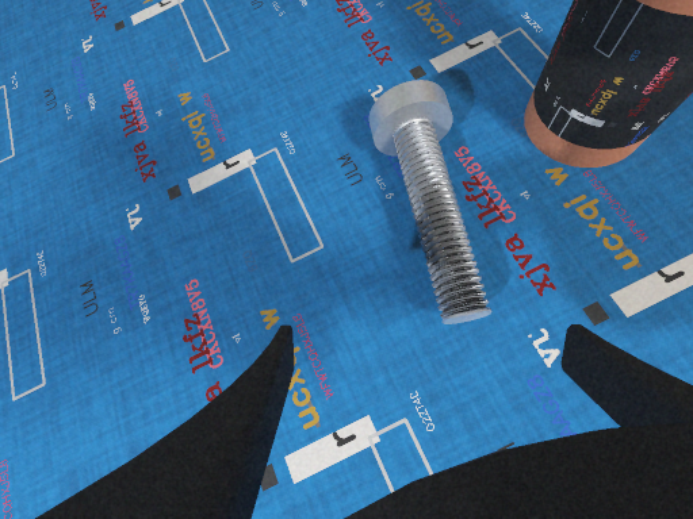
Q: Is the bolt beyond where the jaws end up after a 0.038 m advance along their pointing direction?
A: yes
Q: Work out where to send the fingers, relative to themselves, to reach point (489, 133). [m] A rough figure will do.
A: right: 0.05 m / up: 0.06 m / forward: 0.11 m
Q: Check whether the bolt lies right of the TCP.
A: yes
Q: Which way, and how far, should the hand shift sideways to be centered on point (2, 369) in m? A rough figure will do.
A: left: 0.20 m
